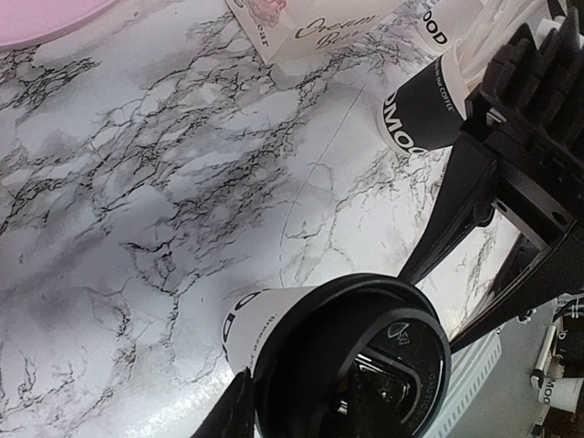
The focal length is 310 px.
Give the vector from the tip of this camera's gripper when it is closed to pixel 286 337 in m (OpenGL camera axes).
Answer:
(-0.004, 0.017, -0.002)

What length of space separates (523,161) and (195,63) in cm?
22.1

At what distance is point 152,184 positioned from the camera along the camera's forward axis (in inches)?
7.22

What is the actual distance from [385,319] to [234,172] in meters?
0.154

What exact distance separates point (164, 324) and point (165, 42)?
0.673 ft

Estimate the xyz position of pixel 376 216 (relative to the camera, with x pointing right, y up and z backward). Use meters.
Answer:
(0.070, 0.008, -0.268)

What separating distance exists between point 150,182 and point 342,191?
0.150 m

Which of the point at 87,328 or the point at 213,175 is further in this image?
the point at 213,175

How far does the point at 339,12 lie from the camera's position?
0.184 m

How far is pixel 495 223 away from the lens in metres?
0.382

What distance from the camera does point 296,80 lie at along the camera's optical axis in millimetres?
245

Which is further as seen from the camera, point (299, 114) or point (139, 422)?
point (299, 114)

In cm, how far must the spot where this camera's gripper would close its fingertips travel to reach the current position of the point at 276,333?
2.0

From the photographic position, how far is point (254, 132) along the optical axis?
0.222 metres

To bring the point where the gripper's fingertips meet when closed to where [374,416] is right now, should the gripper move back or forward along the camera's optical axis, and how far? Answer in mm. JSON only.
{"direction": "back", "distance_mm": 28}

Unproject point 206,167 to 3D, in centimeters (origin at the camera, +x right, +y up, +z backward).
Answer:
(-6.2, 3.9, -20.2)

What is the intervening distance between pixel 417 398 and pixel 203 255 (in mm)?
150

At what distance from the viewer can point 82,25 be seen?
6.30 inches

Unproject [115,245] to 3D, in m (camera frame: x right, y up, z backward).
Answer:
(-0.113, -0.012, -0.168)

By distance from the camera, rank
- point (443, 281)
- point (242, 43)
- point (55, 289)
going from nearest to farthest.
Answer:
1. point (55, 289)
2. point (242, 43)
3. point (443, 281)

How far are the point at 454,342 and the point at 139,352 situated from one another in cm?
17.9

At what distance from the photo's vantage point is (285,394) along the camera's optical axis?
0.089 m

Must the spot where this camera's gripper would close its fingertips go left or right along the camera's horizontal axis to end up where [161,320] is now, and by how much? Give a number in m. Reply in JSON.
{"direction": "left", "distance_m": 0.087}

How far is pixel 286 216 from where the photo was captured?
22.6 centimetres

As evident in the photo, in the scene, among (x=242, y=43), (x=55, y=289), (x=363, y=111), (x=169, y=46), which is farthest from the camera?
(x=363, y=111)

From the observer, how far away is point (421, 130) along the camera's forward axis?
0.797 feet

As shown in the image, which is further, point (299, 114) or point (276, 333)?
point (299, 114)
